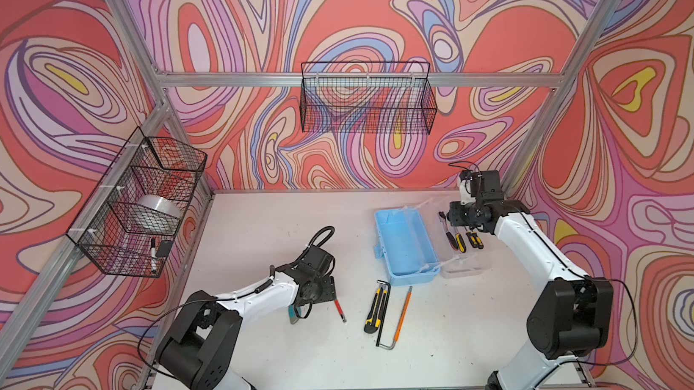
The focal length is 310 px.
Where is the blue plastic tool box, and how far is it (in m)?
(407, 256), 1.041 m
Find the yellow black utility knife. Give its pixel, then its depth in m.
(374, 320), 0.888 m
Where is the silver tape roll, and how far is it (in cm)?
(150, 204), 74.9 cm
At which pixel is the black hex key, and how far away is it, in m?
(388, 295), 0.948 m
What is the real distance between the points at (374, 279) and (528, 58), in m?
0.804
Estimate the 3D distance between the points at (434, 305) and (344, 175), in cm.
59.5
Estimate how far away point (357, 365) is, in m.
0.825
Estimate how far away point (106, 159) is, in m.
0.735
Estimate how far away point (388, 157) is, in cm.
117.7
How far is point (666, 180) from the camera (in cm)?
64.4
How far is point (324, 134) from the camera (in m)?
1.094
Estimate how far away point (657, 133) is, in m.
0.664
